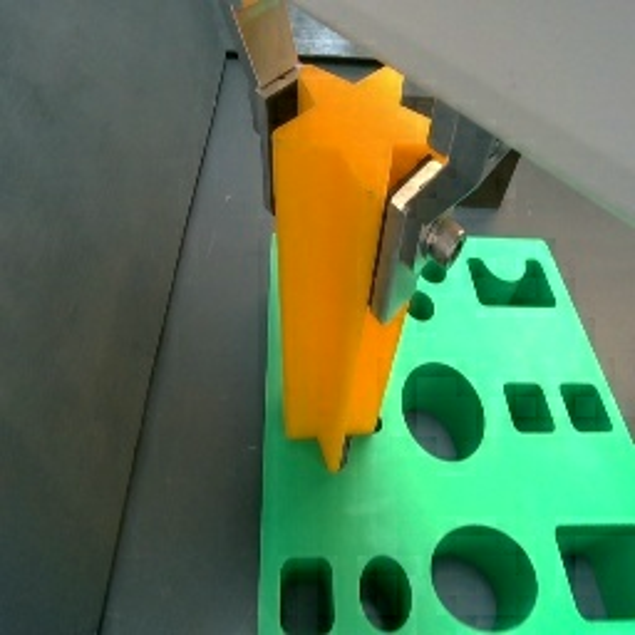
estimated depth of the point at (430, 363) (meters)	0.262
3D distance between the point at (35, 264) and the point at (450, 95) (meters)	0.268
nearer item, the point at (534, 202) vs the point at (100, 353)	point at (100, 353)
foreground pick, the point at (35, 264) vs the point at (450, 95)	point at (450, 95)
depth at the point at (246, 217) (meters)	0.394
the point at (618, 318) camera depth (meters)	0.353
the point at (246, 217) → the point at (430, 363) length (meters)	0.221
